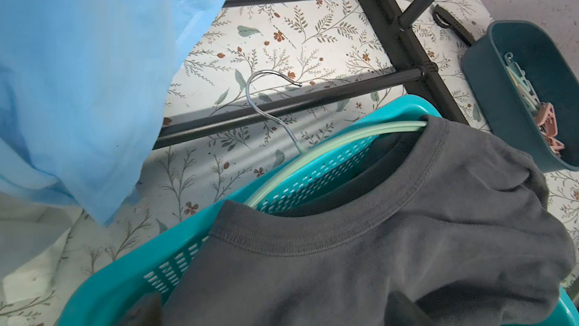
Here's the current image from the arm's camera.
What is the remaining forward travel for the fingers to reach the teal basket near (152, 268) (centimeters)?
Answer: The teal basket near (152, 268) is 6.1cm ahead.
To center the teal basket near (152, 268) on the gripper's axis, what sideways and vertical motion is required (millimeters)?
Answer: The in-plane displacement from the gripper axis to the teal basket near (152, 268) amounts to 78mm to the left and 52mm down.
